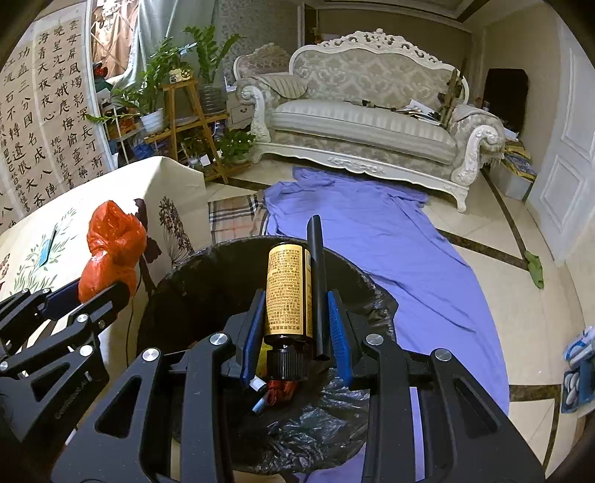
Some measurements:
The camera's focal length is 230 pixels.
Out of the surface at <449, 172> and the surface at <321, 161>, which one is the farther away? the surface at <321, 161>
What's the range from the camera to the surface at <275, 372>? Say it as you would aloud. four inches
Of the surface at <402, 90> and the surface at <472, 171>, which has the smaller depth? the surface at <472, 171>
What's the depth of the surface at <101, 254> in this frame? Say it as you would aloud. four inches
